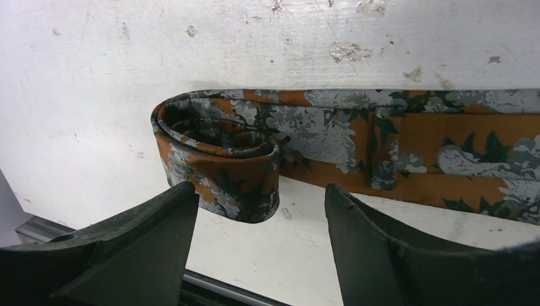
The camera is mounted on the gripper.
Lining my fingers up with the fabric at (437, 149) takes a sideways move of 92mm right.
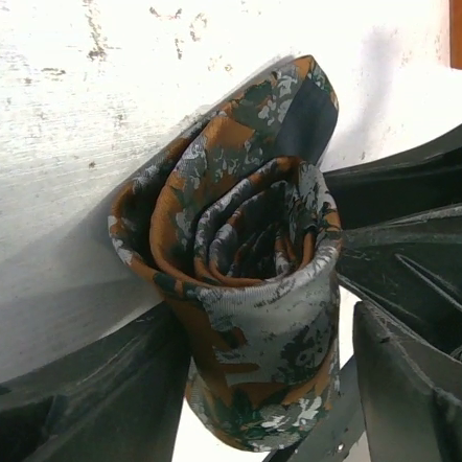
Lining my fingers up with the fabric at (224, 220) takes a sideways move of 16mm left.
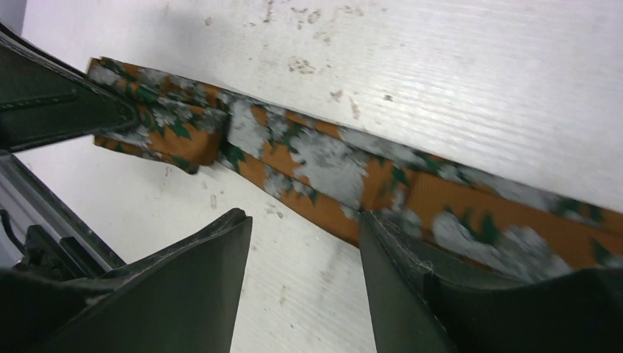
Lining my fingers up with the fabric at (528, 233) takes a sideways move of 96mm right.
